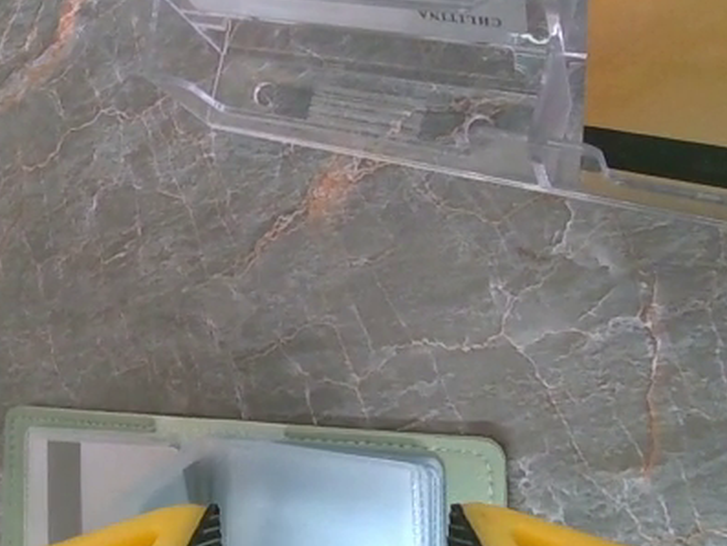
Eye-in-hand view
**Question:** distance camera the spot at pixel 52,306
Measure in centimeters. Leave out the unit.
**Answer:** 22.7

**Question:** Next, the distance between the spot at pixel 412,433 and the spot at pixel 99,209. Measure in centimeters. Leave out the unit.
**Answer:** 11.9

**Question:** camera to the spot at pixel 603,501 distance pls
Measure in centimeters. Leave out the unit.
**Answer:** 16.3

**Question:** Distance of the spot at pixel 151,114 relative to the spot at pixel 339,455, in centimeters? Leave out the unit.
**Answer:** 11.6

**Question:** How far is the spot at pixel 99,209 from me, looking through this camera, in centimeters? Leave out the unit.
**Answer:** 22.1

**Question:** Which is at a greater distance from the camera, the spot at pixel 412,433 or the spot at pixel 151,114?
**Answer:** spot at pixel 151,114

